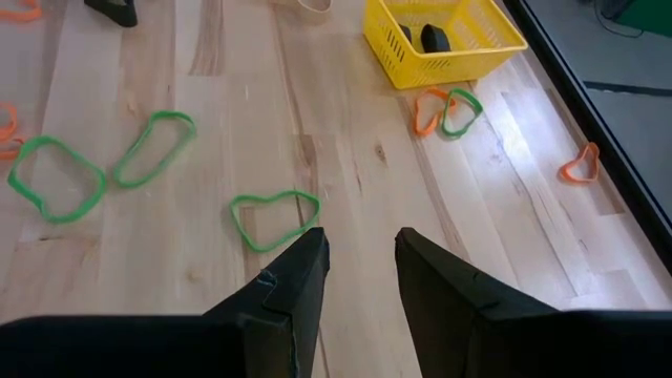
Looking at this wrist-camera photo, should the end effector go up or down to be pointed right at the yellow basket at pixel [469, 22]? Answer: Up.
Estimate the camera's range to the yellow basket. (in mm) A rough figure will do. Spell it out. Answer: Four hundred five millimetres.
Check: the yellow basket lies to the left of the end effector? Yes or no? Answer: No.
